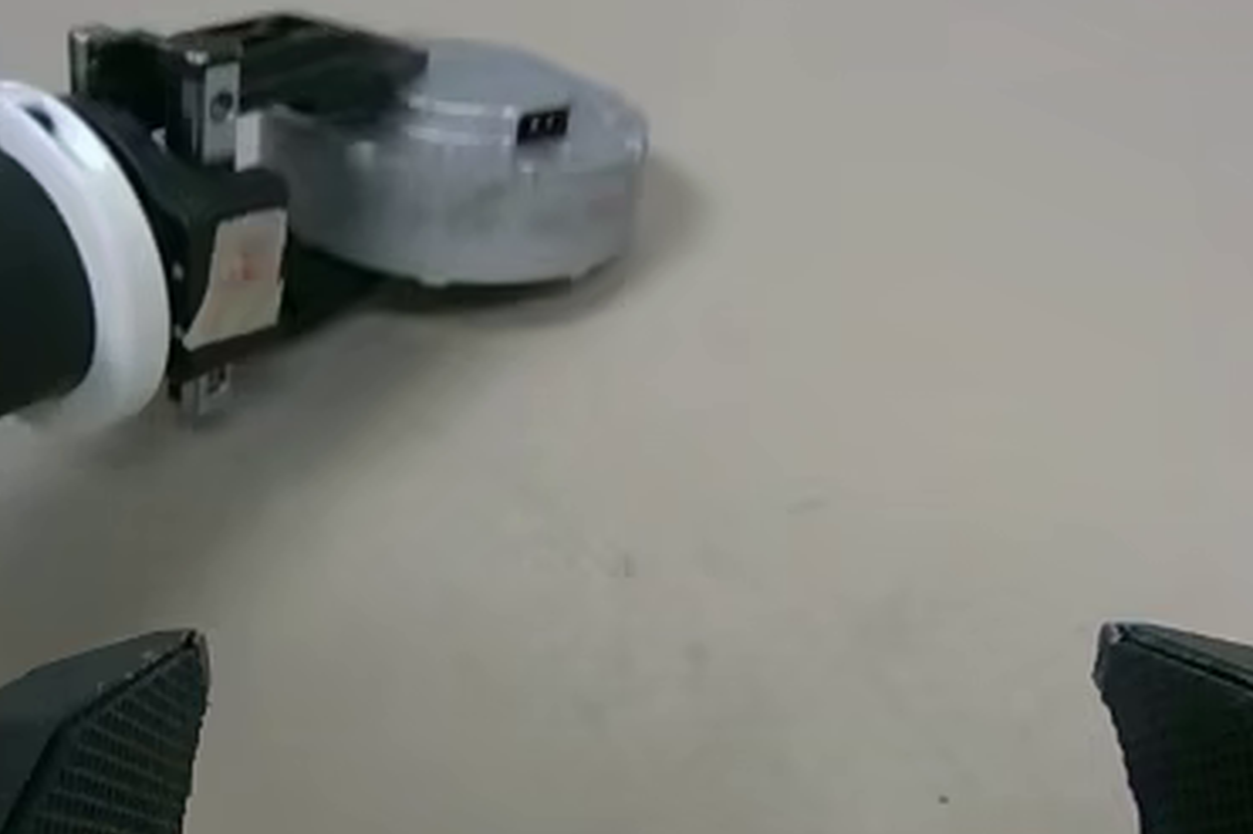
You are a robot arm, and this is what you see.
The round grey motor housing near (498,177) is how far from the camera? About 25.7 cm.
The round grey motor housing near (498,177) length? About 7.6 cm.
